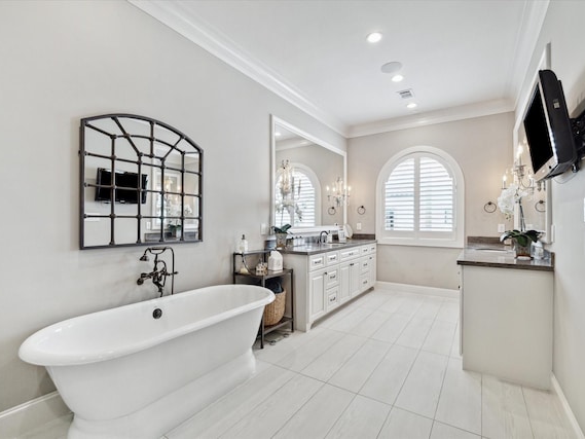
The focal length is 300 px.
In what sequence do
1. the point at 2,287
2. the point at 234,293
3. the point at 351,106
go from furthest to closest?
the point at 351,106 > the point at 234,293 > the point at 2,287

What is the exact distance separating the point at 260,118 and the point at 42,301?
2.65 metres

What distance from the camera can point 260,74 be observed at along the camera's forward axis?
3.42m

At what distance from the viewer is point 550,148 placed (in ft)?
6.48

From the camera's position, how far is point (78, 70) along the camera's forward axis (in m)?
1.94

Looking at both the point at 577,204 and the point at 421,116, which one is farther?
the point at 421,116

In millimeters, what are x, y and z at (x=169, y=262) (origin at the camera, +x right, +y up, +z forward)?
(-1032, -361, 2484)

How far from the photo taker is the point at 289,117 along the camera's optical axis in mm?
3987

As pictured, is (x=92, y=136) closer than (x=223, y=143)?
Yes

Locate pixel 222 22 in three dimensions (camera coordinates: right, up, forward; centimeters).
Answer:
(-62, 174, 263)

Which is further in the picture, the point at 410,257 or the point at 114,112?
the point at 410,257

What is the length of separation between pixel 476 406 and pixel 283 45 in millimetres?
3376

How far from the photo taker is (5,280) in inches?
64.7

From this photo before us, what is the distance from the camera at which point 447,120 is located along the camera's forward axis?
4.73 m

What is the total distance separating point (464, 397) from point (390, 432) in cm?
71

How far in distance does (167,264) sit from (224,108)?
1637mm

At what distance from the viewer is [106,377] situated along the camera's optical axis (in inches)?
58.0

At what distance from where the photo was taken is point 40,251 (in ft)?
5.81

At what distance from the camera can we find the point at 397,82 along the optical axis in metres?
3.80

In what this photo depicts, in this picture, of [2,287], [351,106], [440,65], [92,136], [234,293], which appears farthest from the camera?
[351,106]

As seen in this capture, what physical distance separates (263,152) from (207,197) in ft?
3.39

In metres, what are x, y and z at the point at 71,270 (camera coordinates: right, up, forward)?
(-1.43, -0.33, 1.90)

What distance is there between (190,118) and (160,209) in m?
0.88
